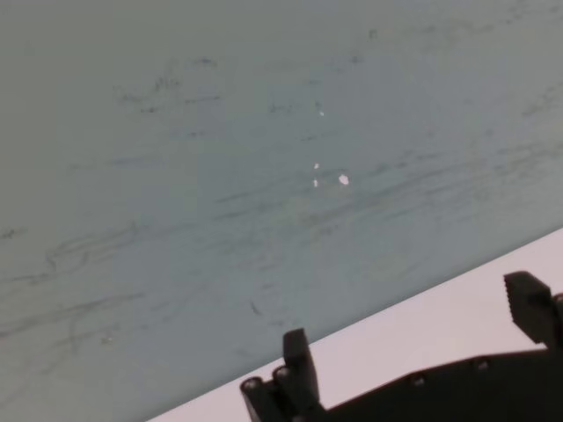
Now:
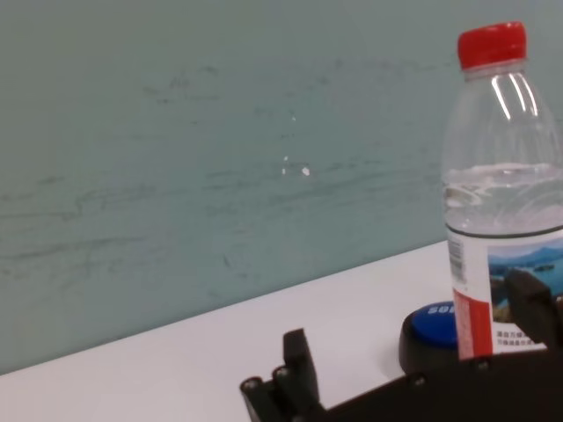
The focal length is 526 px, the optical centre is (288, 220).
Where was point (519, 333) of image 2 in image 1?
out of view
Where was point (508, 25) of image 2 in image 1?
out of view
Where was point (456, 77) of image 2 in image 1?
[522, 36]
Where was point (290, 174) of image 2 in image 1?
[324, 186]
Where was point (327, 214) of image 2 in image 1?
[377, 231]
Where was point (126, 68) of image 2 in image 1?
[92, 72]
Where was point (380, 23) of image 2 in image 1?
out of view
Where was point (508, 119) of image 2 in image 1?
out of view
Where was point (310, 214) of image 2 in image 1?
[356, 234]
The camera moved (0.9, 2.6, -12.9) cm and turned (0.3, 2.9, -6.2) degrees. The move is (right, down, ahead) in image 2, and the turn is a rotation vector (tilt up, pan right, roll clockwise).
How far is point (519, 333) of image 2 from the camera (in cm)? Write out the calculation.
In image 1: out of view, so can't triangulate
Depth ≈ 27.1 cm
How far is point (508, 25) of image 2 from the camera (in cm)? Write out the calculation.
In image 1: out of view, so can't triangulate
Depth ≈ 25.7 cm
